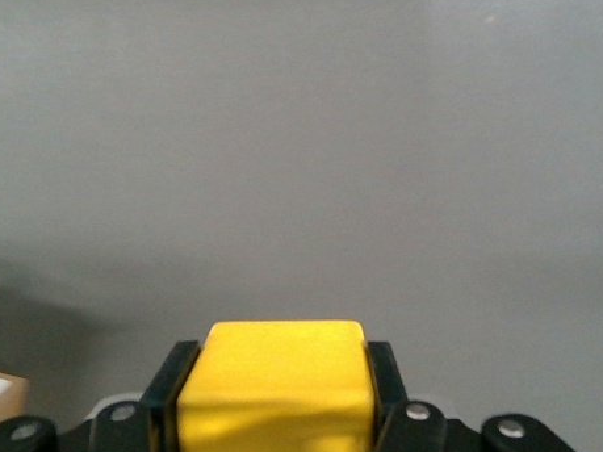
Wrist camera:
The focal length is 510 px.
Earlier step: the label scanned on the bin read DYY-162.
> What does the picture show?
A yellow, block-shaped object sits between black gripper parts in front of a plain grey surface, with a tan object partly visible at the left edge.
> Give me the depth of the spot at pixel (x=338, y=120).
20.7 in
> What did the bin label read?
DYY-162
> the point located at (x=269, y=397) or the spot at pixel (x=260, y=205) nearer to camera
the point located at (x=269, y=397)
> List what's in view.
A yellow block-shaped object, black gripper parts with metal screws, a grey surface and part of a tan object.
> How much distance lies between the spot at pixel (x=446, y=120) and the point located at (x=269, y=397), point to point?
18.0 in
